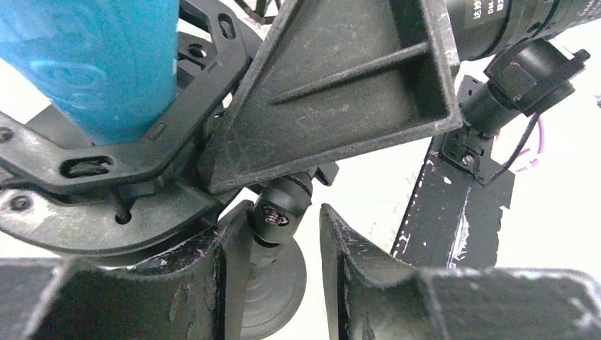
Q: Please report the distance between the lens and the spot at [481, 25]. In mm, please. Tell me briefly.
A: I'd say 127 millimeters.
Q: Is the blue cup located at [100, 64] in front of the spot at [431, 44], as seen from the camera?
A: yes
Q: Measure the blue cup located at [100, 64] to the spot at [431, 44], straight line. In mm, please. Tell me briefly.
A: Somewhere around 78 millimeters.
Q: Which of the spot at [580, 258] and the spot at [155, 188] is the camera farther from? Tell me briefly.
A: The spot at [580, 258] is deeper.
